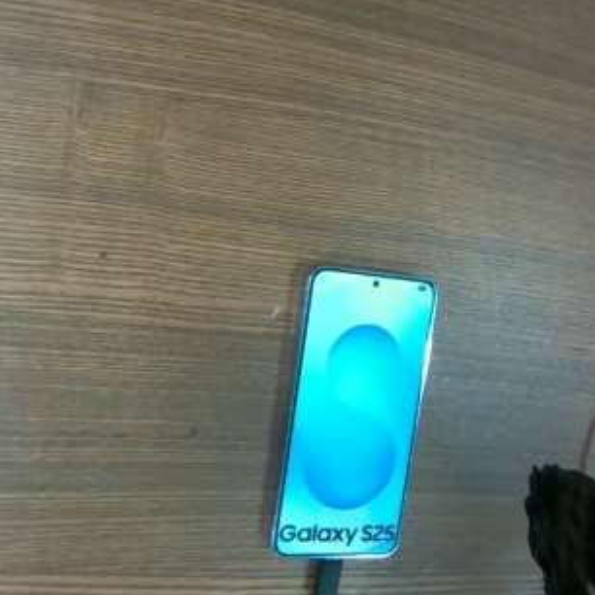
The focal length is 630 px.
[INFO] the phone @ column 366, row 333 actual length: 14.5 centimetres.
